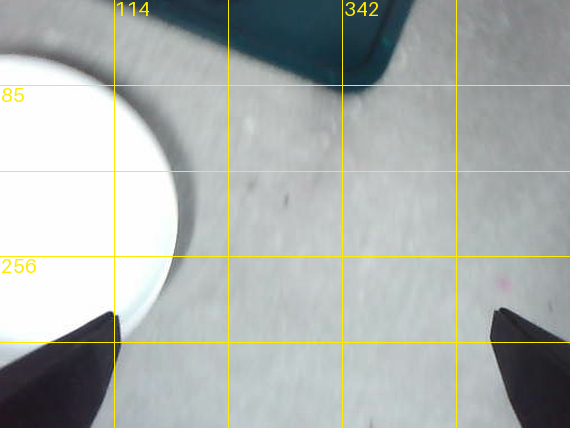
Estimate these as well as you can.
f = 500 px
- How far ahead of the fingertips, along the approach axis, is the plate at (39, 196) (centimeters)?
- 18.4 centimetres
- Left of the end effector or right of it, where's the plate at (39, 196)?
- Left
